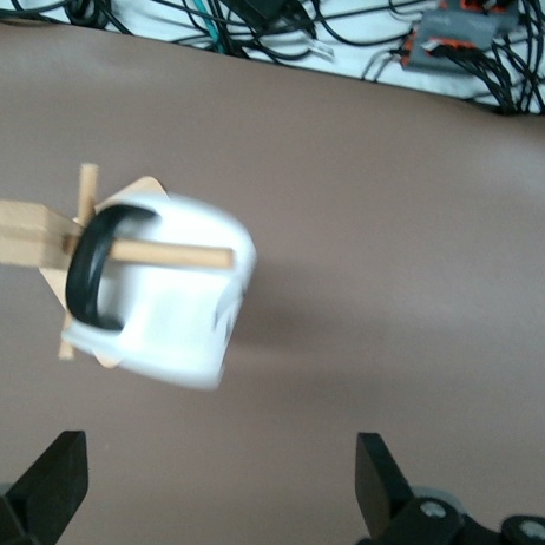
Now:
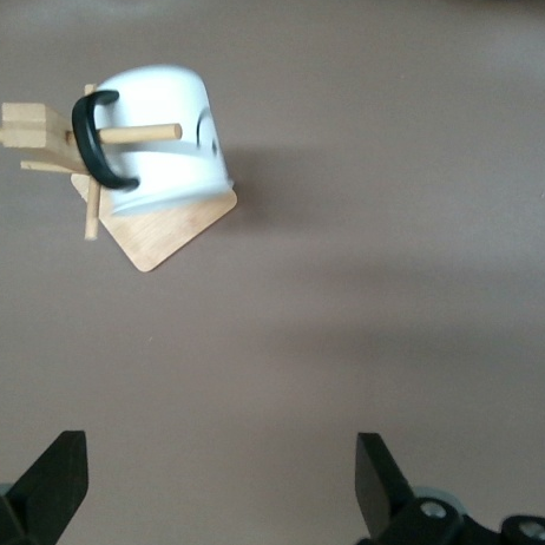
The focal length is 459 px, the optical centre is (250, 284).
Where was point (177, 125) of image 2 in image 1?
[231, 252]
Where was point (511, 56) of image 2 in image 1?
[509, 170]
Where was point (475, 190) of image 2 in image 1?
[473, 300]
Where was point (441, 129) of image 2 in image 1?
[442, 235]
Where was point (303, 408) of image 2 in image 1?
[281, 535]
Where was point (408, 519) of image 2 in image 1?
on the gripper
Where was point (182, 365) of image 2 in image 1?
[142, 480]
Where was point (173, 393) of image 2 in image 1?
[129, 514]
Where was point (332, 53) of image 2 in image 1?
[336, 146]
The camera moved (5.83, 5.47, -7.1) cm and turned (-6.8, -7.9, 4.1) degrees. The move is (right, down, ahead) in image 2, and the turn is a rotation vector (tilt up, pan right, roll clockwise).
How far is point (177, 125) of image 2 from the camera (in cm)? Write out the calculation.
In image 1: (231, 252)
Lens distortion: small
Corrected for the turn = (231, 252) rotated by (6.8, 7.9, -4.1) degrees = (290, 195)
Shift in x = 290 - 177 = 113 px
Pixels from centre = 290 - 250 = 40 px
Depth = (focal length * move right - pixels from centre * move ahead) / shift = (459 * 5.83 - 40 * (-7.1)) / 113 = (2675.97 - (-284)) / 113 = 2959.97 / 113 = 26.2 cm
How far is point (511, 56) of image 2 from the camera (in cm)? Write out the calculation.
In image 1: (509, 170)
Lens distortion: small
Corrected for the turn = (509, 170) rotated by (6.8, 7.9, -4.1) degrees = (601, 72)
Shift in x = 601 - 511 = 90 px
Pixels from centre = 601 - 250 = 351 px
Depth = (focal length * move right - pixels from centre * move ahead) / shift = (459 * 5.83 - 351 * (-7.1)) / 90 = (2675.97 - (-2492.1)) / 90 = 5168.07 / 90 = 57.4 cm
